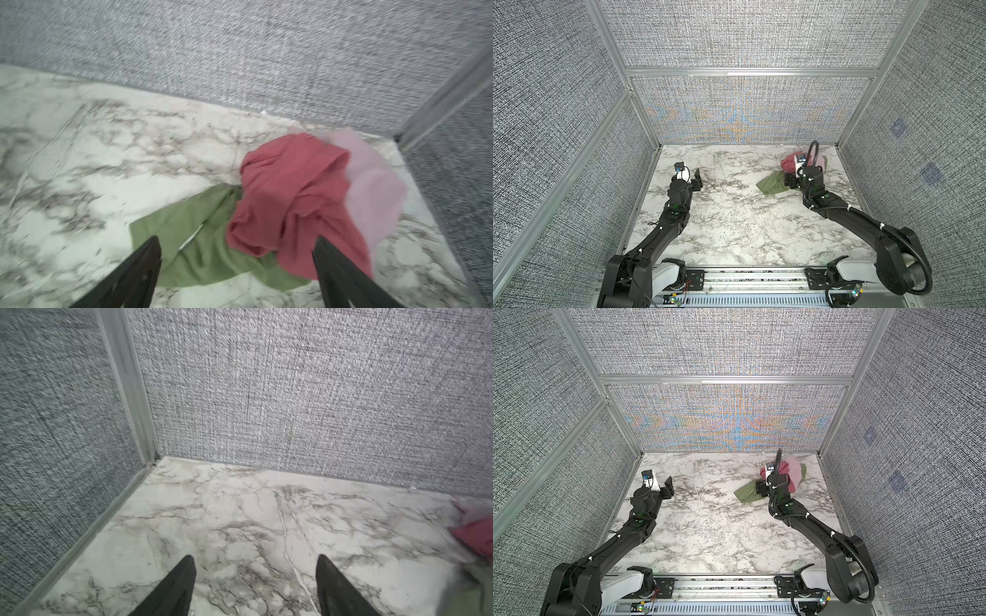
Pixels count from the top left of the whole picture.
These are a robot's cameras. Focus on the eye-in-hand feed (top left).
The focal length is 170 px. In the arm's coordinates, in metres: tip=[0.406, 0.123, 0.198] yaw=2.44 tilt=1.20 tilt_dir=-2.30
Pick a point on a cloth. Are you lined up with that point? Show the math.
Cloth: at (192, 213)
Spot straight below the gripper: (226, 286)
Error right in the image ≈ -0.057 m
Error up in the image ≈ 0.079 m
Image right, in the arm's axes = (cos(yaw), sin(yaw)) = (cos(2.44), sin(2.44)) = (-0.764, 0.645)
Image up, in the arm's axes = (-sin(yaw), cos(yaw)) = (-0.645, -0.764)
Move = error right · image right + error up · image up = -0.057 · (-0.764, 0.645) + 0.079 · (-0.645, -0.764) = (-0.007, -0.097) m
Target = tip + move = (0.406, 0.123) + (-0.007, -0.097) = (0.399, 0.026) m
Distance to move = √((-0.007)² + (-0.097)²) = 0.097 m
Lined up (within 0.02 m)? 0.097 ≥ 0.02, so no
